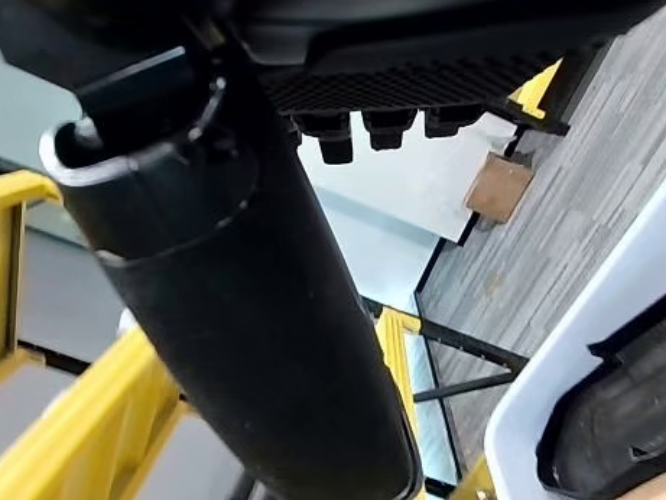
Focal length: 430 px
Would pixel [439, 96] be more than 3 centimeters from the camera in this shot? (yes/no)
yes
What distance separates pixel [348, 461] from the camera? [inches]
Depth: 3.1 inches.
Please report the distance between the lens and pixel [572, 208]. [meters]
Looks like 1.435 meters.
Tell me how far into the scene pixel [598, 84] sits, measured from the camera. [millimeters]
About 1574 millimeters from the camera.
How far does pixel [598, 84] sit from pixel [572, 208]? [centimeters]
Around 50.8 centimeters.
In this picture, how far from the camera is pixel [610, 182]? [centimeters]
The depth is 129.6 centimeters.
